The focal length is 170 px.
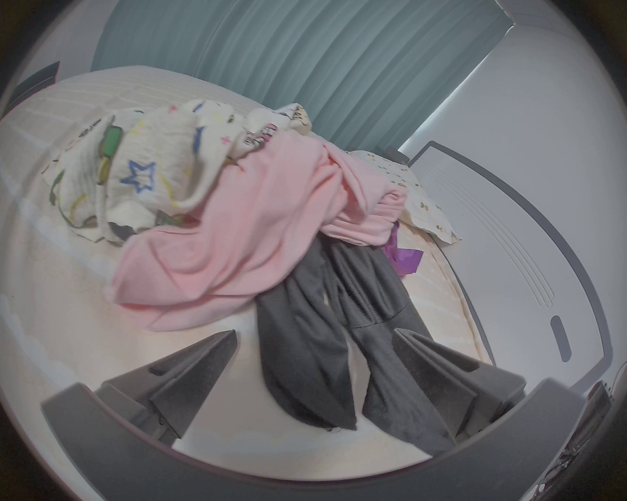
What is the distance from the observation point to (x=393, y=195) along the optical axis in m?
0.176

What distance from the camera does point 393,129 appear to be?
1.140 meters

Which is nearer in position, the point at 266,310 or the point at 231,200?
the point at 231,200

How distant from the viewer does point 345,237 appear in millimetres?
149

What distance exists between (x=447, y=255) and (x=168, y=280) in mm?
837

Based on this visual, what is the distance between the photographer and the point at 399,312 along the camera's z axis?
0.134 m

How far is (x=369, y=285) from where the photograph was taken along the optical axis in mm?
144

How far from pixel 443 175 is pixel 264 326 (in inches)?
42.25

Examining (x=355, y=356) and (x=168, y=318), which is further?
(x=355, y=356)

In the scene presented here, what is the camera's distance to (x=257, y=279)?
91mm

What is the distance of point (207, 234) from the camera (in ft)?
0.252

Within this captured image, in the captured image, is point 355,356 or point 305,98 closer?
point 355,356

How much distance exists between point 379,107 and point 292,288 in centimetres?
153.3

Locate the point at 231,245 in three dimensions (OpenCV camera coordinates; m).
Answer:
(-0.040, -0.003, 0.078)

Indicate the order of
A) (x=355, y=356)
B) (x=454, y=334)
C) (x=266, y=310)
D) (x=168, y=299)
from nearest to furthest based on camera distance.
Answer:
(x=168, y=299) < (x=266, y=310) < (x=355, y=356) < (x=454, y=334)

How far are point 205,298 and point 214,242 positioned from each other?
3.0 cm

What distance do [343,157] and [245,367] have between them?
18.1 centimetres

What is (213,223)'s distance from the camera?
0.079m

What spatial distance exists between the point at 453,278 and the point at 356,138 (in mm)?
1262

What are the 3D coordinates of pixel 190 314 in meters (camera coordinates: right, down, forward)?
(-0.065, 0.034, 0.075)

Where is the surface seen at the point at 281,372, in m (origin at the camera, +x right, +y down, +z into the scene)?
(-0.019, 0.072, 0.086)

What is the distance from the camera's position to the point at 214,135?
0.303 feet

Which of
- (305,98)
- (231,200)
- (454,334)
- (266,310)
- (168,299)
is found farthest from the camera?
(305,98)
